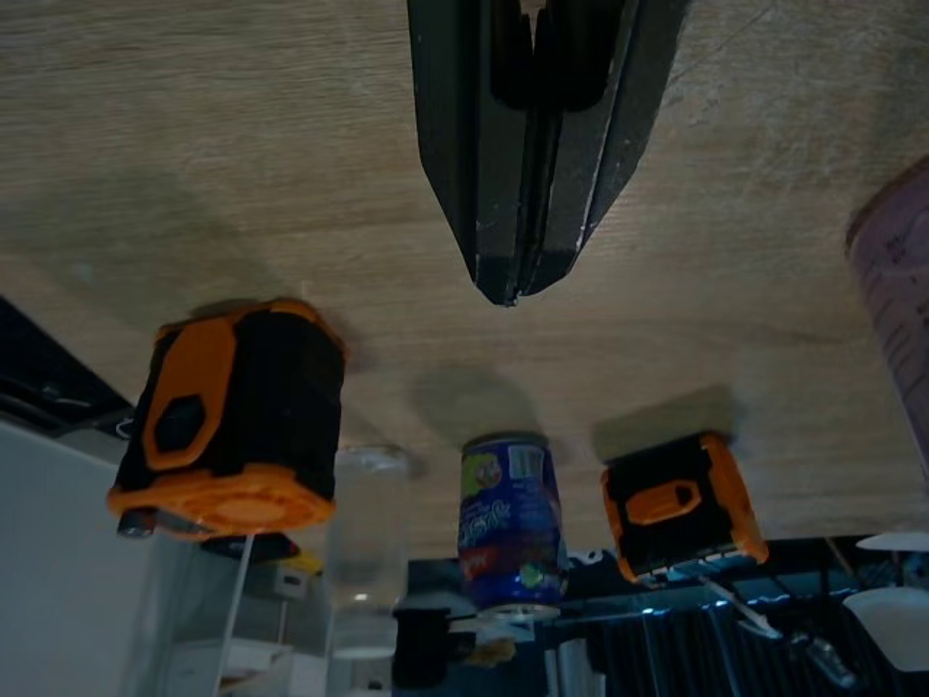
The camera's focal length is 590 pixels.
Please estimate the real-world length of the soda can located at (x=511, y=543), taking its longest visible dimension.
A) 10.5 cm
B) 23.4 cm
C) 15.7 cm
A
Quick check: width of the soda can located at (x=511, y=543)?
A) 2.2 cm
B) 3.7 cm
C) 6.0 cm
C
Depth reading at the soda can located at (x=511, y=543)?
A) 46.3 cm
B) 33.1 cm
B
